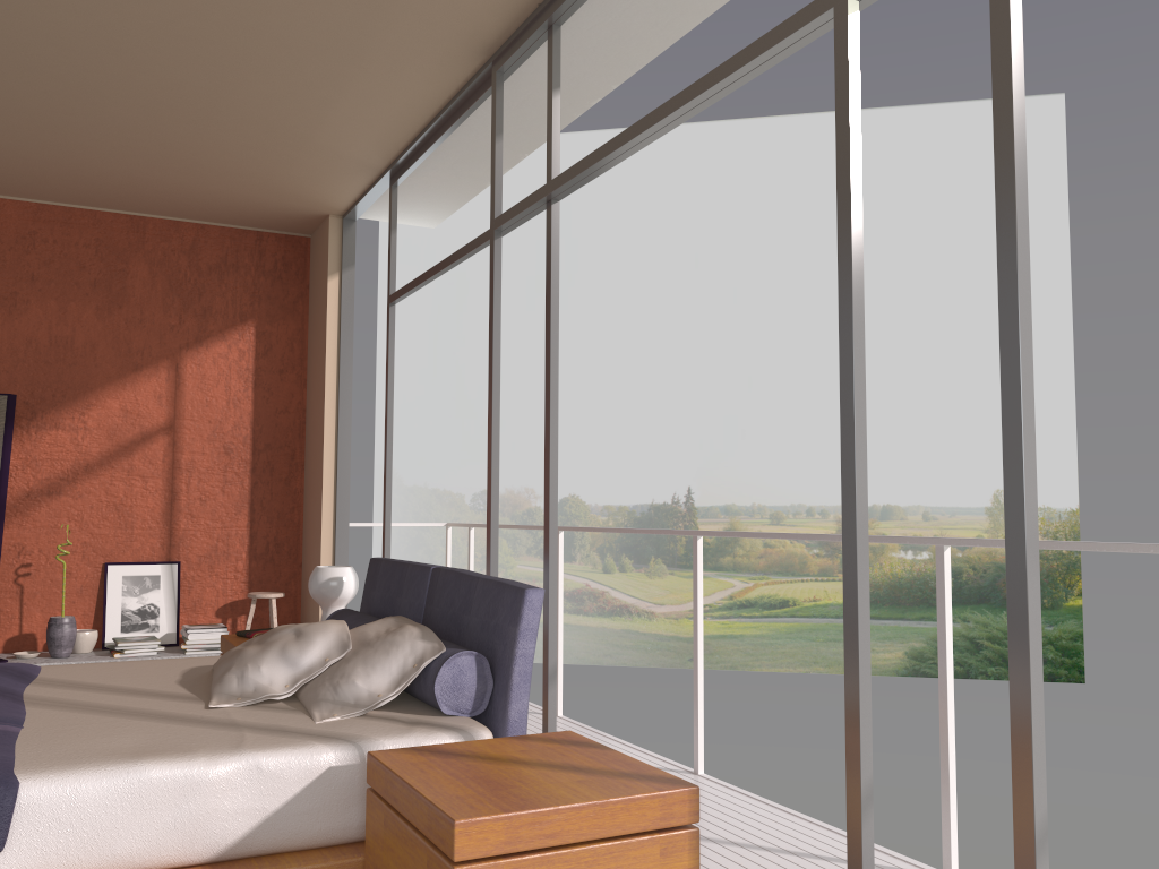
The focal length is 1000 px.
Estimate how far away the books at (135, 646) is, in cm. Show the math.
Edge pixels: (115, 647), (160, 645)
Real span ≈ 27.9 cm
Span in the image = √((160 − 115)² + (647 − 645)²) = 45 px
Distance = focal length × real span / span in the image = 1000 × 27.9 / 45 = 620.0 cm
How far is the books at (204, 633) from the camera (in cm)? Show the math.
Edge pixels: (181, 633), (229, 632)
Real span ≈ 30.7 cm
Span in the image = √((229 − 181)² + (633 − 632)²) = 48 px
Distance = focal length × real span / span in the image = 1000 × 30.7 / 48 = 639.6 cm
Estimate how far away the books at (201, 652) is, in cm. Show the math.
Edge pixels: (184, 652), (220, 652)
Real span ≈ 22.9 cm
Span in the image = 220 − 184 = 36 px
Distance = focal length × real span / span in the image = 1000 × 22.9 / 36 = 636.1 cm
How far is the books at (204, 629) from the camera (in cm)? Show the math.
Edge pixels: (181, 631), (226, 627)
Real span ≈ 29.4 cm
Span in the image = √((226 − 181)² + (631 − 627)²) = 45 px
Distance = focal length × real span / span in the image = 1000 × 29.4 / 45 = 653.3 cm
